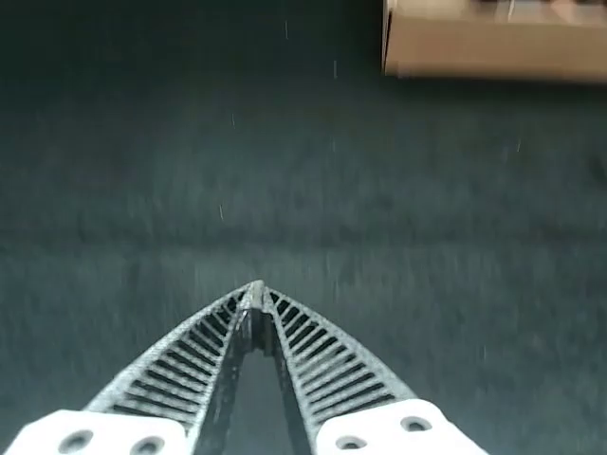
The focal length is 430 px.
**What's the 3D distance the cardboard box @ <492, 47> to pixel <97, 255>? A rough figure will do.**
about 23 centimetres

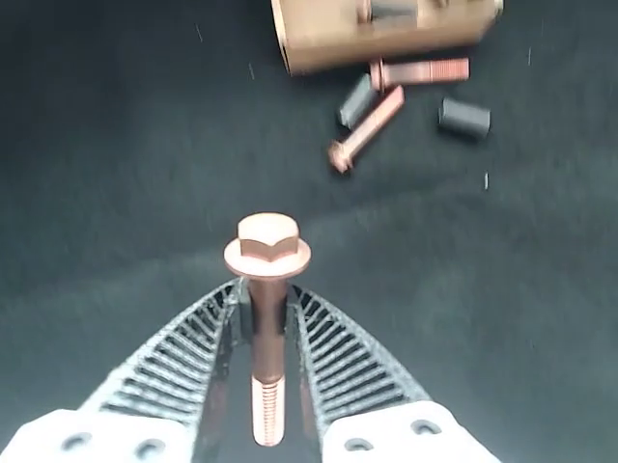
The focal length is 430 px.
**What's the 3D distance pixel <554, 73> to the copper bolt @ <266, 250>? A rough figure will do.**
about 32 centimetres

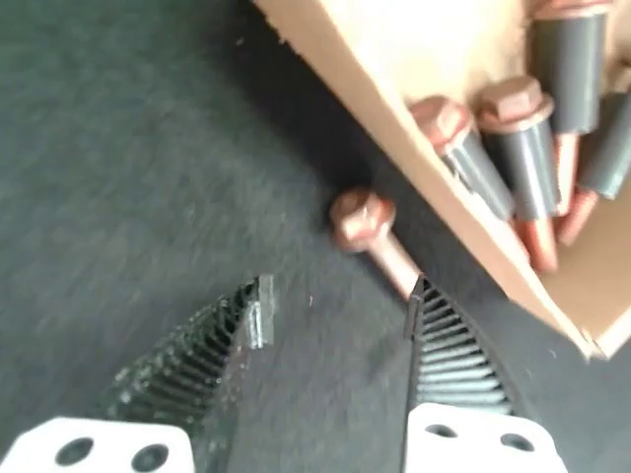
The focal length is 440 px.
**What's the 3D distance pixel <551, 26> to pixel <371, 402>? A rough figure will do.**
about 14 centimetres

